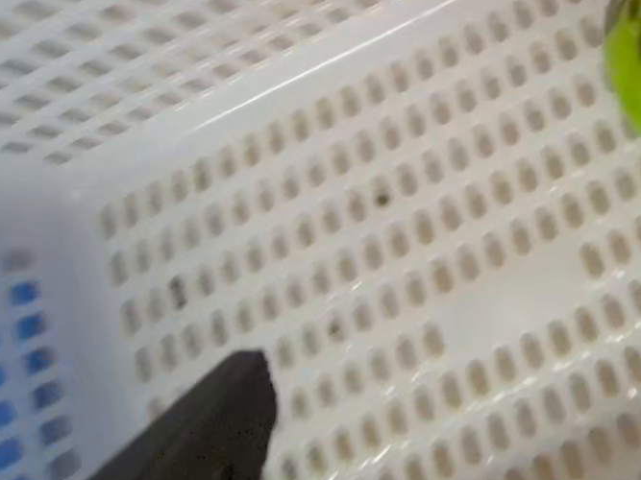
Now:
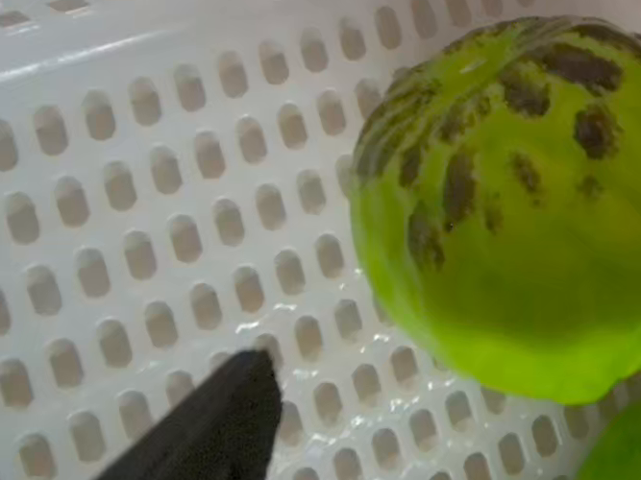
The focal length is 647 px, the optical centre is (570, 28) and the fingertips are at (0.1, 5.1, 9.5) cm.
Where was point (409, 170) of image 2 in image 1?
[633, 10]
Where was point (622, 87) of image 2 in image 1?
out of view
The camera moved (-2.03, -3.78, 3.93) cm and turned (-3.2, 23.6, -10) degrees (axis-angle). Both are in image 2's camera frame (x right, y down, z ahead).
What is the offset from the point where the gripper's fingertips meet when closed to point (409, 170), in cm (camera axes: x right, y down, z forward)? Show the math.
Same point in image 1: (633, 10)
Lens distortion: small
Without the rotation = (633, 10) rotated by (3.2, -23.6, 10) degrees = (366, -41)
Parallax in y = -41 - 170 = -211 px
Pixels from centre = -41 - 28 = -69 px
Depth = (focal length · move down - pixels from centre · move ahead) / parallax = (647 · (-3.78) - (-69) · 3.93) / (-211) = (-2445.66 - (-271.17)) / (-211) = -2174.49 / (-211) = 10.3 cm
Right of the camera ≈ -2.6 cm
Down from the camera ≈ 2.1 cm
From the fingertips = (right, down, depth) - fingertips = (-2.6, 2.1, 10.3) - (0.1, 5.1, 9.5) = (-2.7, -3.0, 0.8) cm
Would the fingertips close on that exact spot? no
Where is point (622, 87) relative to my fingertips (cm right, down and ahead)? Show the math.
Same point in image 1: out of view, so can't triangulate
Depth by eye ≈ 11.6 cm
Right of the camera = (x - centre x) · depth / focal length = (622 - 570) · 11.6 / 647 = 0.9 cm
Down from the camera = (y - centre y) · depth / focal length = (87 - 28) · 11.6 / 647 = 1.1 cm
From the fingertips = (right, down, depth) - fingertips = (0.9, 1.1, 11.6) - (0.1, 5.1, 9.5) = (0.8, -4.0, 2.1) cm
Would the fingertips close on that exact spot? no
